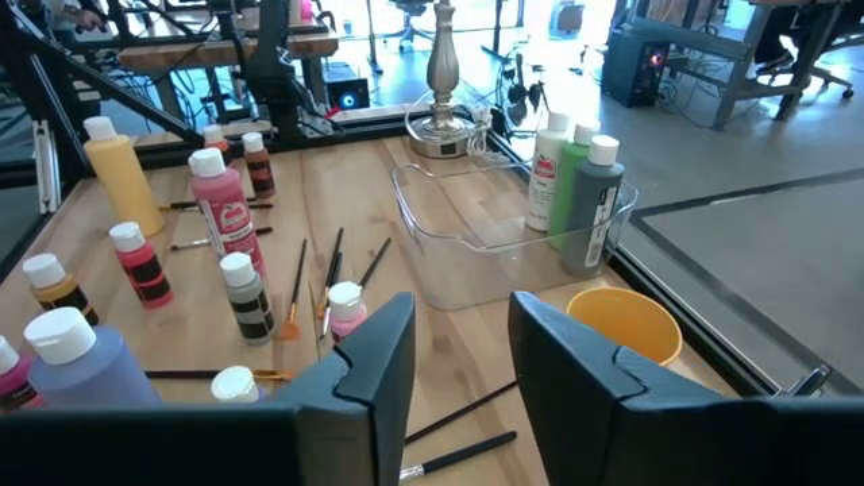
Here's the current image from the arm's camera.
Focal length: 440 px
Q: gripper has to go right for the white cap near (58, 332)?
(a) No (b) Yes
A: (a) No
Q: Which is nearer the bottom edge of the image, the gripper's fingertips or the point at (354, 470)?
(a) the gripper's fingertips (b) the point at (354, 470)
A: (b) the point at (354, 470)
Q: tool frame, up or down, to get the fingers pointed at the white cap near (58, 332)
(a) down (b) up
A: (a) down
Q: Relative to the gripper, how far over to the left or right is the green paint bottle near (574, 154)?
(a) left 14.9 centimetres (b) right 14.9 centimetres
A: (b) right 14.9 centimetres
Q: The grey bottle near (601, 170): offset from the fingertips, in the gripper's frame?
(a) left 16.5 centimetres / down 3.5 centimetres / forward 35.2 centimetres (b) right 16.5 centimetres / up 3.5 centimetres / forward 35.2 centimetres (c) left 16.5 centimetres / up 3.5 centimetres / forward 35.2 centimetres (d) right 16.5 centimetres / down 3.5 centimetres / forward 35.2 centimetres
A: (d) right 16.5 centimetres / down 3.5 centimetres / forward 35.2 centimetres
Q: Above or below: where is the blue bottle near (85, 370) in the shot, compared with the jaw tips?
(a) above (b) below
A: (b) below
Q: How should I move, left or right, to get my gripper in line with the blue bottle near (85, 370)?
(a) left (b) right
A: (a) left
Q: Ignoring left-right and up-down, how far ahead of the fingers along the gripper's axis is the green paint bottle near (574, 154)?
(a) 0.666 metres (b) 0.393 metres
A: (b) 0.393 metres
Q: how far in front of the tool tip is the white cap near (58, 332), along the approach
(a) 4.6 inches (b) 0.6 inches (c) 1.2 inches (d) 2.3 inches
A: (a) 4.6 inches
